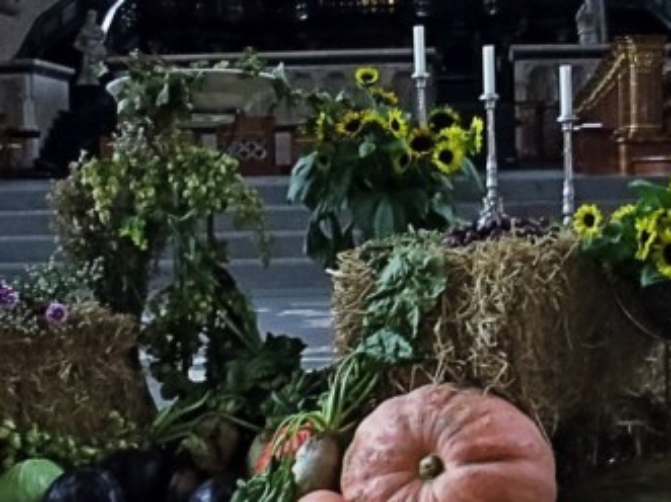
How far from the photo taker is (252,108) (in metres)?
4.87

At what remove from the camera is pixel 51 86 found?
19.9 m

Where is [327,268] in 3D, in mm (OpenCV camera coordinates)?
(-26, 55, 4769)

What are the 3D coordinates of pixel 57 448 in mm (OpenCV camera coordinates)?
(-837, 595, 4487)

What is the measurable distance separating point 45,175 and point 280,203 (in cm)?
807

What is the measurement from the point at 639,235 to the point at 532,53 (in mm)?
14758

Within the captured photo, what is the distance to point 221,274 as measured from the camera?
192 inches

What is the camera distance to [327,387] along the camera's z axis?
14.2ft

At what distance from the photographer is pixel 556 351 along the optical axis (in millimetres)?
3941

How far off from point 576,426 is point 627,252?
555mm

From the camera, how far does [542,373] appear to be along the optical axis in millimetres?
3898

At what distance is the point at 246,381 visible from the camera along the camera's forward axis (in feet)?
15.1

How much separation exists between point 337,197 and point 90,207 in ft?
2.66

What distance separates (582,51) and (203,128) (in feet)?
44.7

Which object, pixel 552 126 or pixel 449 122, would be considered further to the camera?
pixel 552 126

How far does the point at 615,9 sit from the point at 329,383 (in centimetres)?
2041

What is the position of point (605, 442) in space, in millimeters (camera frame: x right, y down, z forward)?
(778, 553, 4264)

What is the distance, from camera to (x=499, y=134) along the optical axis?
58.8 feet

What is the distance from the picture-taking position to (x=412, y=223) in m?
4.76
